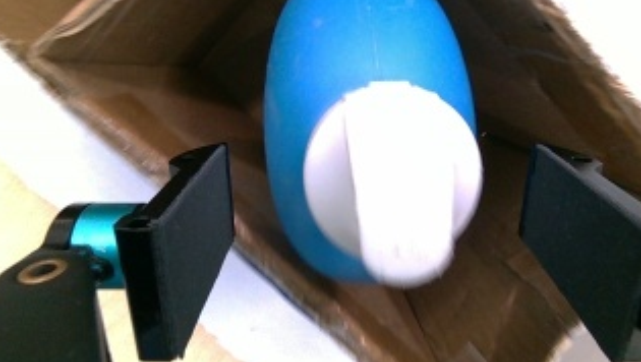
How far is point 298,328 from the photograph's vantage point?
30.4 cm

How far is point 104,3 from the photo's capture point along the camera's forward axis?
0.100m

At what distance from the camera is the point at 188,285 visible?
7.6cm

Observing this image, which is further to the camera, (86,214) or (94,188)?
(94,188)

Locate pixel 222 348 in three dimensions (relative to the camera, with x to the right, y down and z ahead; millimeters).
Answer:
(-66, 114, 309)

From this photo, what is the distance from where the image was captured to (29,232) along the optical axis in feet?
0.973

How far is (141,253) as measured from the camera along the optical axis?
0.217 feet

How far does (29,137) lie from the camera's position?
27.4 centimetres

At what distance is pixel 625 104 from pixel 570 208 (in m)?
0.043

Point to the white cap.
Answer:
[393,184]

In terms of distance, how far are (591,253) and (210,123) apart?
13.8cm

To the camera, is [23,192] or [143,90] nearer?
[143,90]

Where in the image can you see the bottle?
[367,123]

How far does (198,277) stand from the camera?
8.1 centimetres

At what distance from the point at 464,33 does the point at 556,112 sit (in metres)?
0.041

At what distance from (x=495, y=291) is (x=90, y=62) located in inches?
5.84

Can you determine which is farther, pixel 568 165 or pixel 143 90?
pixel 143 90

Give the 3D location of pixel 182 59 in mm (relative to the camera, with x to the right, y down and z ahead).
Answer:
(-65, -58, 210)

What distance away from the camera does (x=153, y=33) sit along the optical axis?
0.485ft
